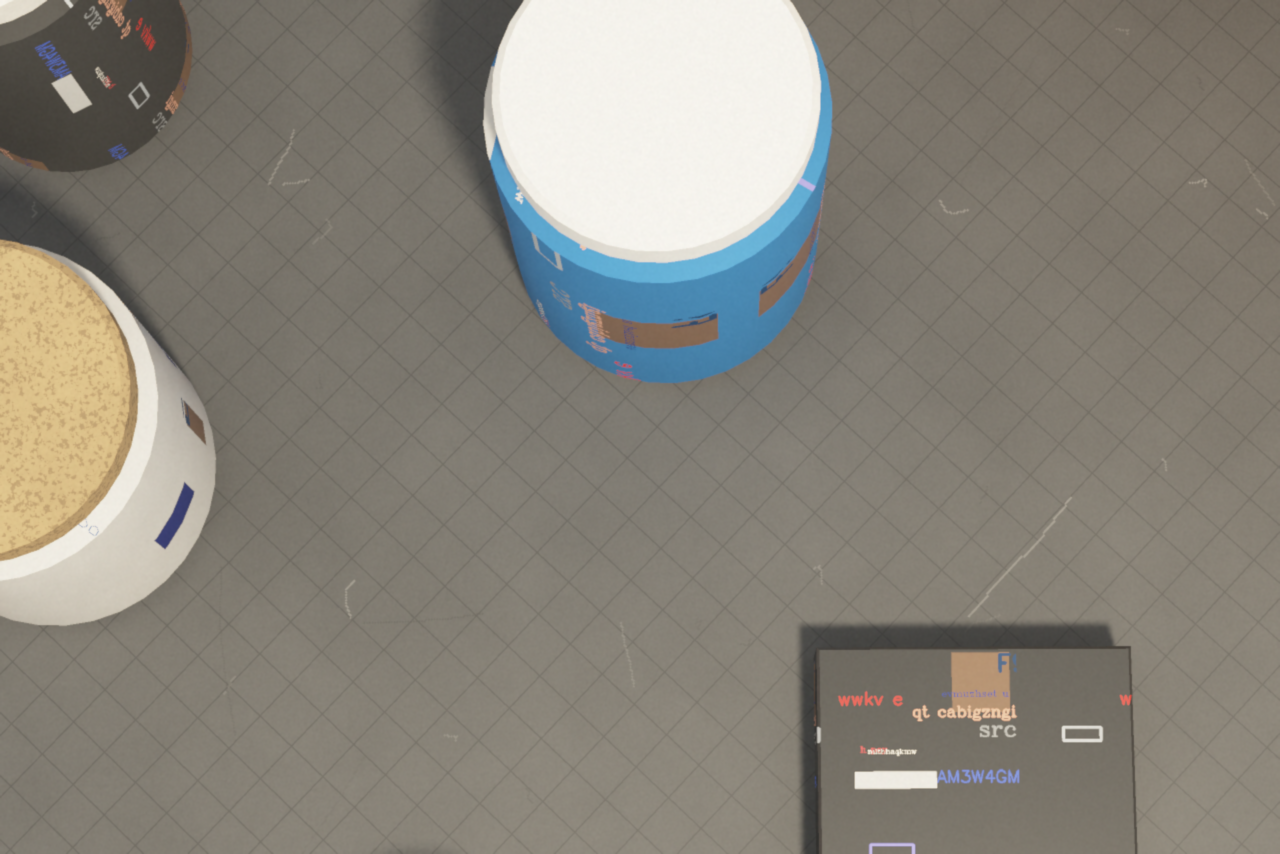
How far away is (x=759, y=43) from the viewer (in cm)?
71.3

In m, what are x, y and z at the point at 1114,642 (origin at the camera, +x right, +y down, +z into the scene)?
(0.134, 0.061, 0.829)

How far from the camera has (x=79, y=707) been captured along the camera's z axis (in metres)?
0.834

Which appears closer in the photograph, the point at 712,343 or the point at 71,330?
the point at 71,330

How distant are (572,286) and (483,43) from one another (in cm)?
14.1

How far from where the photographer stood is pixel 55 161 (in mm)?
847

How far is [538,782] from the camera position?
82.6cm

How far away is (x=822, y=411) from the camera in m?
0.844

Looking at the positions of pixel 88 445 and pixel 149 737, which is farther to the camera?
pixel 149 737

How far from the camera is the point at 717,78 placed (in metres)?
0.712

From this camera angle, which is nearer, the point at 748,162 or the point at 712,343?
the point at 748,162

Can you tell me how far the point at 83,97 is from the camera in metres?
0.801

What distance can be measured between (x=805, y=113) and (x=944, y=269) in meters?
0.152

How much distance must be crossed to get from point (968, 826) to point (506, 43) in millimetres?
248

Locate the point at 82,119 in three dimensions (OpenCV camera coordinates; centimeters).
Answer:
(-15.5, -8.5, 81.6)

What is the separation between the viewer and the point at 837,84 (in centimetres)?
86.3

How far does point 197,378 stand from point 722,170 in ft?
0.694

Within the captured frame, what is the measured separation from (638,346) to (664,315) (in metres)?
0.040

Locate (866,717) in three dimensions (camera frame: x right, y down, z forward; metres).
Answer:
(0.062, 0.079, 0.801)

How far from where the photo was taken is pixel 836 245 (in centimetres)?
85.4

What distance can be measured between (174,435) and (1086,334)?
0.262m
